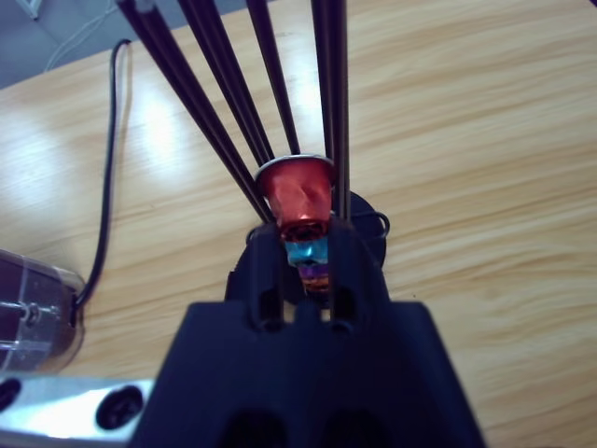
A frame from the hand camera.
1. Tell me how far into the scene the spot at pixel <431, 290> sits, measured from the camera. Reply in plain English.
From where the picture was taken, the spot at pixel <431, 290> is about 21.6cm away.
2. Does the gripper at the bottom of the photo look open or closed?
Slightly open
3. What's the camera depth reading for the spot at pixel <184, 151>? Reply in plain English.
The spot at pixel <184, 151> appears at a camera distance of 29.6cm.
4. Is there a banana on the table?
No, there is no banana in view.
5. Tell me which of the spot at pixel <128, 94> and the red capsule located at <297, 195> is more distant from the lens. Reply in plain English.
From the camera's viewpoint, the farther of the spot at pixel <128, 94> and the red capsule located at <297, 195> is the spot at pixel <128, 94>.
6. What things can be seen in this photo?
Coffee capsules, black rod holder, black cable, clear container, wooden table, gripper
